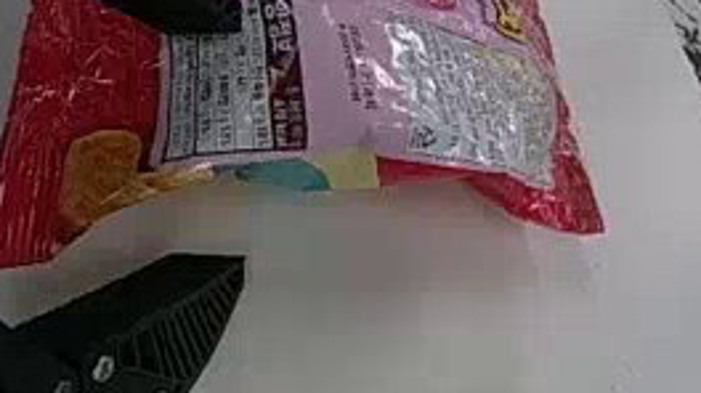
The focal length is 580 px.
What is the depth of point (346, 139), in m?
0.175
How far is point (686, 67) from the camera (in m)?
0.498
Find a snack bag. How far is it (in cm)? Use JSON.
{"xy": [378, 83], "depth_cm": 18.5}
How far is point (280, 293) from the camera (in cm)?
20.2
